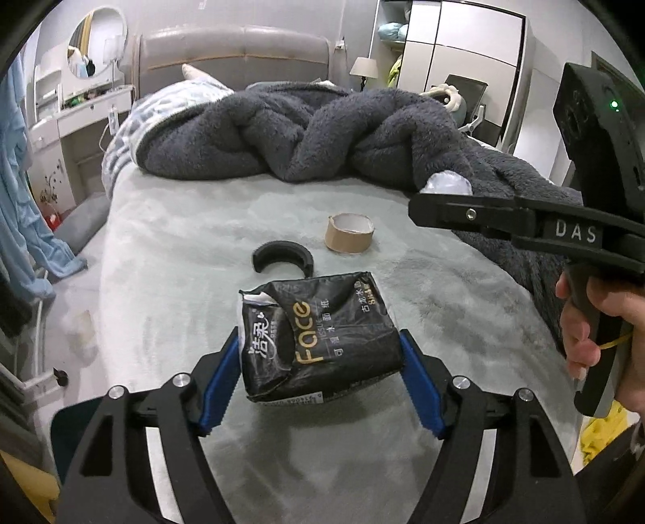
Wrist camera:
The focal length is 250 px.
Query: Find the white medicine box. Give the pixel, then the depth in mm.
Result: I can't answer that: there isn't a white medicine box in the photo.
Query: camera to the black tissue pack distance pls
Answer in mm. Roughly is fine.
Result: ~101 mm.
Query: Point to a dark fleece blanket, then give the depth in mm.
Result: [323, 133], 316 mm
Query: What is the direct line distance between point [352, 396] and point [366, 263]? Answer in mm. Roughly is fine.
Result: ~125 mm.
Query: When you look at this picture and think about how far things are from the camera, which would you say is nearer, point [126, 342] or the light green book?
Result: I'd need a view that shows the light green book, and this one doesn't.
